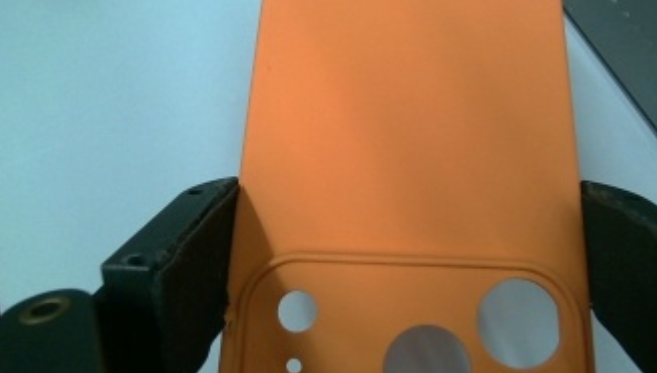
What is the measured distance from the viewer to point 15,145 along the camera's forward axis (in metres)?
0.176

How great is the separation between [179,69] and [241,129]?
3.9 centimetres

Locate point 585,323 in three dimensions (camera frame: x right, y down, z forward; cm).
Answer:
(4.6, 2.4, 7.5)

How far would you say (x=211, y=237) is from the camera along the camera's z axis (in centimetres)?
7.5

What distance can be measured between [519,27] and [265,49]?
5.5 cm

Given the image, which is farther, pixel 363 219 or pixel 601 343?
pixel 601 343

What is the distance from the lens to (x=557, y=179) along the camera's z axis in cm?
8.1

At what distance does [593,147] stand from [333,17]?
0.369 feet

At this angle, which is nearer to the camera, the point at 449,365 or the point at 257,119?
the point at 257,119

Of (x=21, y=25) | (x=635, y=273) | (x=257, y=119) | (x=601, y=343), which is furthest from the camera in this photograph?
(x=21, y=25)

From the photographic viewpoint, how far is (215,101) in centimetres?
17.2

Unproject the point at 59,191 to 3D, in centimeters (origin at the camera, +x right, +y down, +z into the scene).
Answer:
(-9.9, 0.2, 16.8)

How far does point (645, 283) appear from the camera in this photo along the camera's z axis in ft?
0.210

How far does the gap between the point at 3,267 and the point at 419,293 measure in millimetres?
154

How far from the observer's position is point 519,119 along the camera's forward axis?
8.4 centimetres

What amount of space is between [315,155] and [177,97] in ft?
0.359

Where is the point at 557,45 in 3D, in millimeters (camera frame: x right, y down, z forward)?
(49, -30, 87)

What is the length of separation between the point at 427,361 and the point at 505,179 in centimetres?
7.5

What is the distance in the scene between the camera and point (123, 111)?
0.575 ft

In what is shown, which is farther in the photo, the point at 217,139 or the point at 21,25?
the point at 21,25

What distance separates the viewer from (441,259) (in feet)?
0.259

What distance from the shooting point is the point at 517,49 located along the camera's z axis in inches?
3.45

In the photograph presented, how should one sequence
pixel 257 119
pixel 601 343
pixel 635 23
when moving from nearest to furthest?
pixel 257 119, pixel 601 343, pixel 635 23
